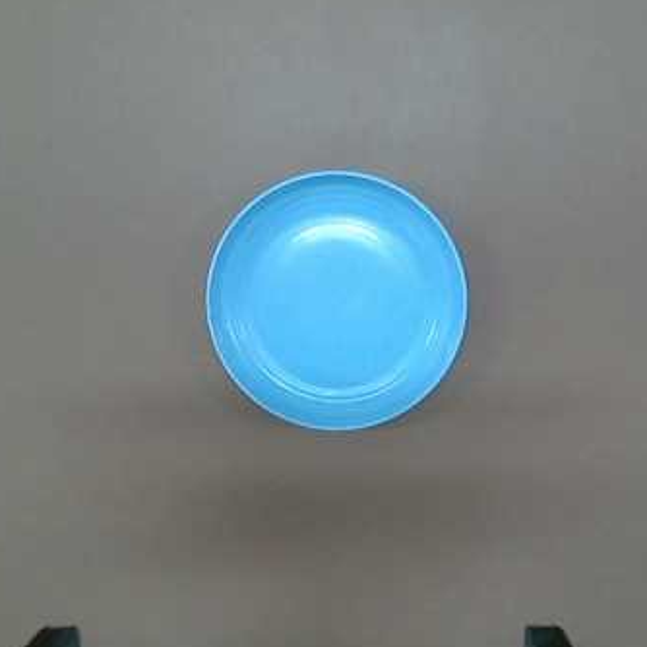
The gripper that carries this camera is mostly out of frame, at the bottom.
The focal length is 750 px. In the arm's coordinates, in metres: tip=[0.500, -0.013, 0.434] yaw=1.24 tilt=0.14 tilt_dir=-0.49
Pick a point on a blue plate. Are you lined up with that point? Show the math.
Blue plate: at (338, 303)
Going straight down, the gripper lands at: (351, 315)
Offset right in the image ≈ -0.010 m
Offset up in the image ≈ 0.009 m
Image right, in the arm's axes = (cos(yaw), sin(yaw)) = (cos(1.24), sin(1.24)) = (0.325, 0.946)
Image up, in the arm's axes = (-sin(yaw), cos(yaw)) = (-0.946, 0.325)
Move = offset right · image right + offset up · image up = -0.010 · (0.325, 0.946) + 0.009 · (-0.946, 0.325) = (-0.012, -0.007) m
Target = tip + move = (0.500, -0.013) + (-0.012, -0.007) = (0.488, -0.020) m
Length of the move = √((-0.012)² + (-0.007)²) = 0.014 m
Lined up (within 0.02 m)? 0.014 < 0.02, so yes
